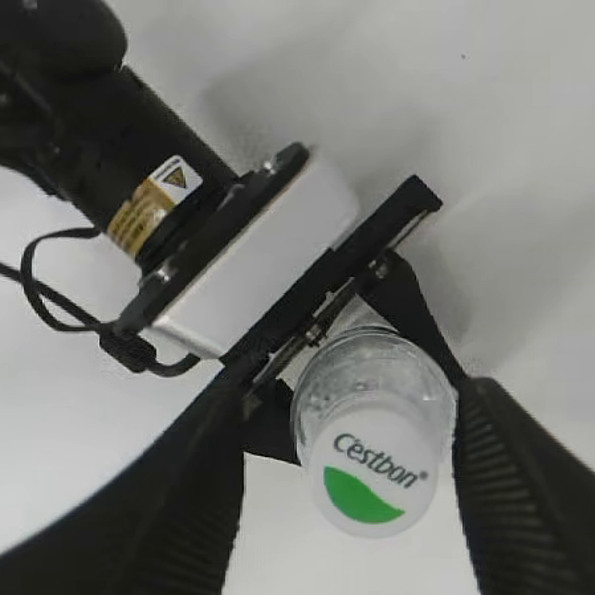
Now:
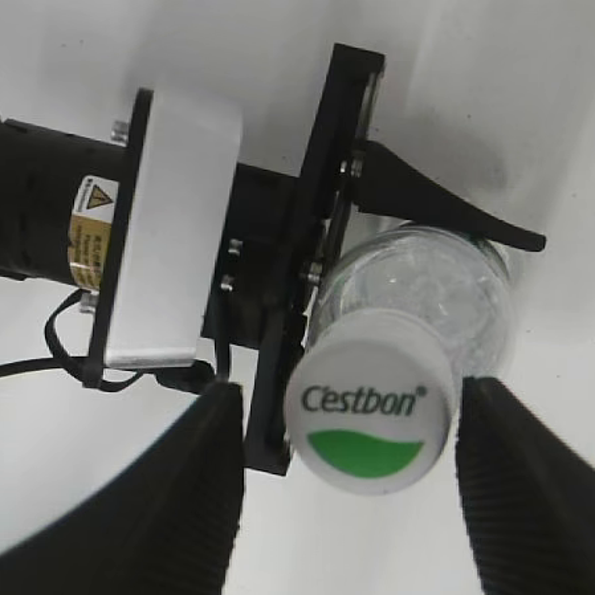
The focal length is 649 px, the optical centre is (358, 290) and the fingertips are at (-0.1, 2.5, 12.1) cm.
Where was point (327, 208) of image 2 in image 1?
[337, 285]
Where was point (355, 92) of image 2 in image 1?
[406, 216]
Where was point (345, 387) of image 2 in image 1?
[371, 446]
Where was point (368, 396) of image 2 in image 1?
[384, 460]
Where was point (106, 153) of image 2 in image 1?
[198, 145]
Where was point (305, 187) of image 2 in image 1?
[334, 263]
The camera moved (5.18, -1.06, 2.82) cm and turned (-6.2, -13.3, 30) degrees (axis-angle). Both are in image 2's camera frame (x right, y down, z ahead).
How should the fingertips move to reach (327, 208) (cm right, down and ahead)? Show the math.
Match in image 1: (337, 285)
Lens distortion: small
Corrected for the turn = (337, 285) rotated by (6.2, 13.3, -30) degrees = (465, 189)
Shift in x = 465 − 327 = 138 px
Pixels from centre = 465 − 358 = 107 px
Depth = (focal length × move right − pixels from centre × move ahead) ÷ shift = (649 × 5.18 − 107 × 2.82) ÷ 138 = (3361.82 − 301.74) ÷ 138 = 3060.08 ÷ 138 = 22.2 cm
Right of the camera = (x − centre x) × depth ÷ focal length = (327 − 358) × 22.2 ÷ 649 = -1.1 cm
Down from the camera = (y − centre y) × depth ÷ focal length = (208 − 290) × 22.2 ÷ 649 = -2.8 cm
From the fingertips = (right, down, depth) − fingertips = (-1.1, -2.8, 22.2) − (-0.1, 2.5, 12.1) = (-1.0, -5.3, 10.1) cm
Would closing now pinch that exact spot? no
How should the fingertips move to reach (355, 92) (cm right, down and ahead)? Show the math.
Match in image 1: (406, 216)
Lens distortion: small
Corrected for the turn = (406, 216) rotated by (6.2, 13.3, -30) degrees = (493, 87)
Shift in x = 493 − 355 = 138 px
Pixels from centre = 493 − 358 = 135 px
Depth = (focal length × move right − pixels from centre × move ahead) ÷ shift = (649 × 5.18 − 135 × 2.82) ÷ 138 = (3361.82 − 380.7) ÷ 138 = 2981.12 ÷ 138 = 21.6 cm
Right of the camera = (x − centre x) × depth ÷ focal length = (355 − 358) × 21.6 ÷ 649 = -0.1 cm
Down from the camera = (y − centre y) × depth ÷ focal length = (92 − 290) × 21.6 ÷ 649 = -6.6 cm
From the fingertips = (right, down, depth) − fingertips = (-0.1, -6.6, 21.6) − (-0.1, 2.5, 12.1) = (0.0, -9.1, 9.5) cm
Would closing now pinch that exact spot? no
